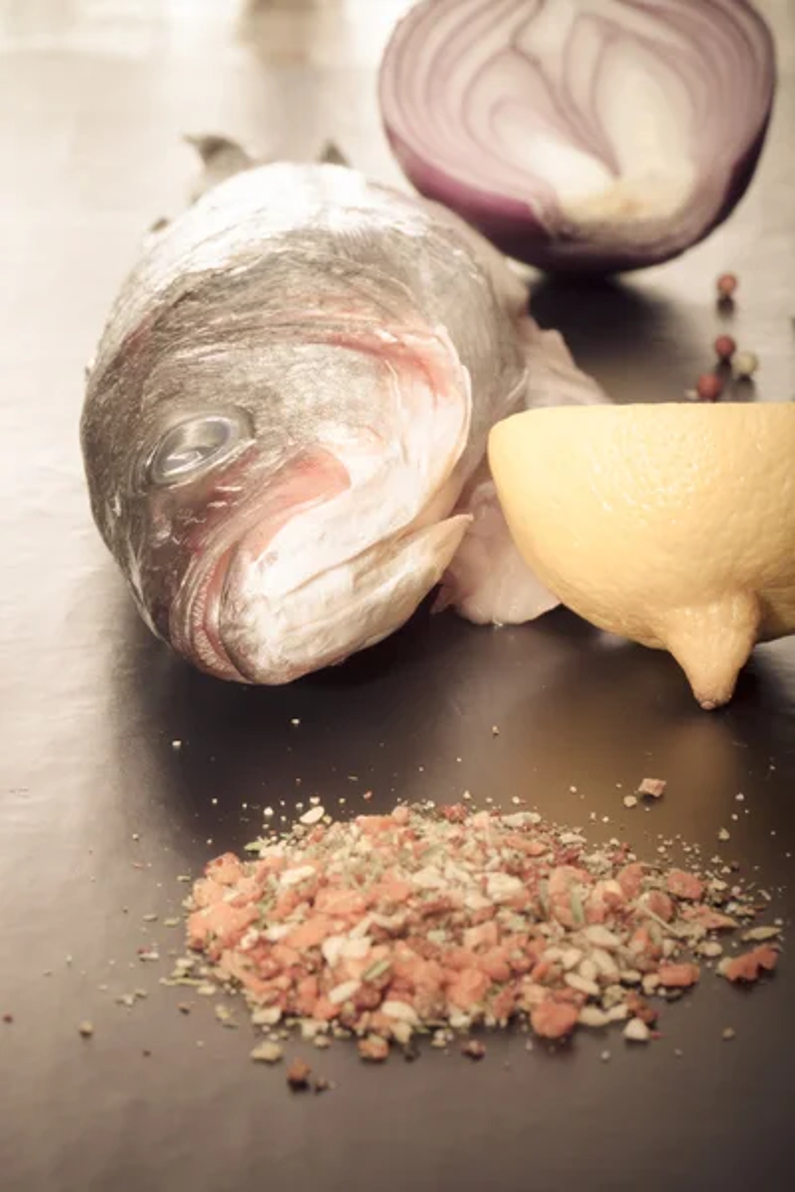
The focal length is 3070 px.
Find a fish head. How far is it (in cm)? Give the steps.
Location: (297, 503)
Edge pixels: (161, 634), (452, 348)
Size in the image = √((452 - 161)² + (634 - 348)²) = 408 px
Physical size ≈ 6.1 cm
Distance = focal length · physical size / size in the image = 3070 · 6.1 / 408 = 45.9 cm
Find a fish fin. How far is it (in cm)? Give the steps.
Location: (487, 537)
Edge pixels: (479, 620), (559, 334)
Size in the image = √((559 - 479)² + (620 - 334)²) = 297 px
Physical size ≈ 4.9 cm
Distance = focal length · physical size / size in the image = 3070 · 4.9 / 297 = 50.6 cm
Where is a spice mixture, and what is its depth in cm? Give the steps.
Location: (462, 930)
Edge pixels: (193, 930), (778, 930)
Size in the image = 778 - 193 = 585 px
Physical size ≈ 7.8 cm
Distance = focal length · physical size / size in the image = 3070 · 7.8 / 585 = 40.9 cm
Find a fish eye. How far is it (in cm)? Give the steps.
Location: (195, 447)
Edge pixels: (148, 475), (243, 420)
Size in the image = √((243 - 148)² + (475 - 420)²) = 110 px
Physical size ≈ 1.6 cm
Distance = focal length · physical size / size in the image = 3070 · 1.6 / 110 = 44.7 cm
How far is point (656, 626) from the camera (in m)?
0.468
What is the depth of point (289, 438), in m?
0.456
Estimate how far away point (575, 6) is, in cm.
66.9
